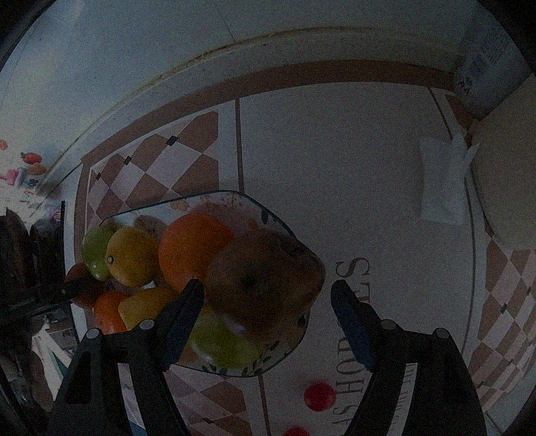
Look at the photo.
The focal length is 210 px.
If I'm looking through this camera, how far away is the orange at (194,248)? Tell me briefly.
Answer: I'd say 128 mm.
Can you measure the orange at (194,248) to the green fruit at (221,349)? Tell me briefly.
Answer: Approximately 71 mm.
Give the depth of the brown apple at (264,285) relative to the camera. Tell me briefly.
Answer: Its depth is about 82 mm.
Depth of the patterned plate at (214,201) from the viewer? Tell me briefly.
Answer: I'd estimate 161 mm.
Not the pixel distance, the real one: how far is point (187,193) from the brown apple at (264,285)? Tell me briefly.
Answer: Estimated: 151 mm.
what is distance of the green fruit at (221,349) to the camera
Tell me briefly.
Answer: I'd estimate 121 mm.
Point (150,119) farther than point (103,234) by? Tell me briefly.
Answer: By about 48 mm.
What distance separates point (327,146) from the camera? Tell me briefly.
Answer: Point (327,146) sits about 167 mm away.
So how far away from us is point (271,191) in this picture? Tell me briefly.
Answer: 177 mm.
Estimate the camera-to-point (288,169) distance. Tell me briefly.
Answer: It's roughly 174 mm from the lens.
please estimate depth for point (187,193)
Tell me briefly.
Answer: Point (187,193) sits about 197 mm away.
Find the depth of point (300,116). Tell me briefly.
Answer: The depth is 175 mm.
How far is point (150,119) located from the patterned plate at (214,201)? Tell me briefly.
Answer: Around 180 mm, point to point.
